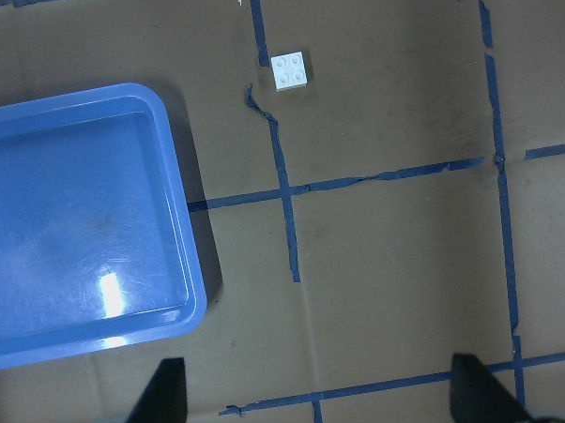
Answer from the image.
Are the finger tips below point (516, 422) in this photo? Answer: no
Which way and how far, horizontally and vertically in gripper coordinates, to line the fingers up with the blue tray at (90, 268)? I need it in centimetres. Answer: left by 22.4 centimetres / down by 4.3 centimetres
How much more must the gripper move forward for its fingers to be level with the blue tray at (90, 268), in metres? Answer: 0.313 metres
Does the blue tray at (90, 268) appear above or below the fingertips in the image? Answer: above
